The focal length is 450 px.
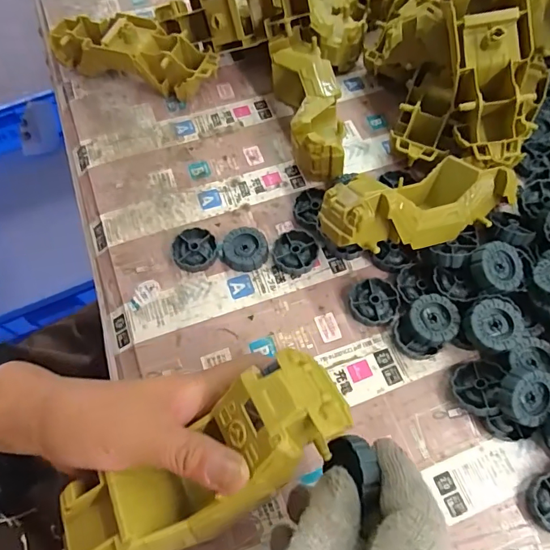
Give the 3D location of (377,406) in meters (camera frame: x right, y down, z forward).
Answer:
(0.077, 0.098, 0.336)

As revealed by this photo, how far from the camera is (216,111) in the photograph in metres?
0.47

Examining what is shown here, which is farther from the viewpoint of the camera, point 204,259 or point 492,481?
point 204,259

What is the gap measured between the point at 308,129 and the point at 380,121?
0.11 meters

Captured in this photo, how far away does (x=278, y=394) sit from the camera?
23.0 centimetres

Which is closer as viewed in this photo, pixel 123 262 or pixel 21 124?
pixel 123 262

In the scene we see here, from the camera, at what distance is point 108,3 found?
561 mm

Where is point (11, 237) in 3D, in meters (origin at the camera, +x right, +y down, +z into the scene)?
(-0.759, -0.108, 1.296)

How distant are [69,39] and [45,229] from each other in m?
0.96

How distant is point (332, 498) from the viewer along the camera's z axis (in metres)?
0.22

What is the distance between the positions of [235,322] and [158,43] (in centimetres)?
30.4

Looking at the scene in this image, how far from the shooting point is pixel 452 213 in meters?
0.35

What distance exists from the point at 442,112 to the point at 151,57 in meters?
0.29

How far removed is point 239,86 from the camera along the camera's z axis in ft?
1.61

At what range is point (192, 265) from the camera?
37.9 cm

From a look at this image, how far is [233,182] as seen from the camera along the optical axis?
430 millimetres

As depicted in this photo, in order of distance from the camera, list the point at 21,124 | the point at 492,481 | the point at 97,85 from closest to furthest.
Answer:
the point at 492,481 → the point at 97,85 → the point at 21,124

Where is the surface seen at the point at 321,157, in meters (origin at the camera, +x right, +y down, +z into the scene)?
(0.040, -0.103, 0.392)

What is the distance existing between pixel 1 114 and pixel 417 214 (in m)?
1.35

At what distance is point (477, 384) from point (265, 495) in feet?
0.59

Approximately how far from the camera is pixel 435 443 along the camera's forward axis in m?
0.33

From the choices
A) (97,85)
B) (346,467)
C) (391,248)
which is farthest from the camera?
(97,85)

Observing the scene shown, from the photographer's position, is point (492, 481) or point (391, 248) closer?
point (492, 481)
